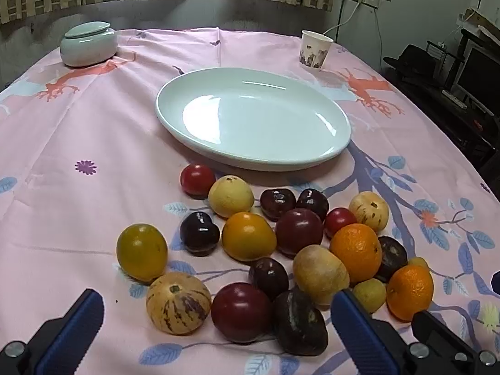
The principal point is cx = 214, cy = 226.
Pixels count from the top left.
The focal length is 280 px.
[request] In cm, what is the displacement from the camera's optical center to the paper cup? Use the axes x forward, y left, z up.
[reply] (50.6, -21.0, 35.3)
